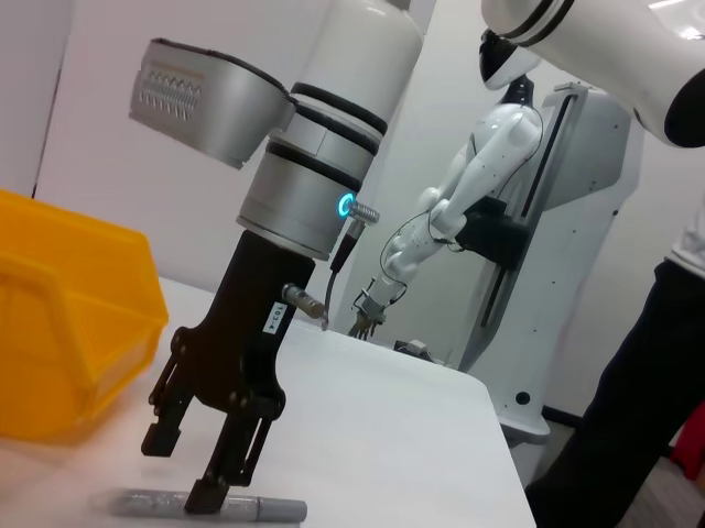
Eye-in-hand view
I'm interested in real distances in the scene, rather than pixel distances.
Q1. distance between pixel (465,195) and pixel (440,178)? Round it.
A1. 3ft

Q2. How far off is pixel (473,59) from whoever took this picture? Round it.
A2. 9ft

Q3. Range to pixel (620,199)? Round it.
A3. 6ft

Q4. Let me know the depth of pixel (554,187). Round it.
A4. 6ft

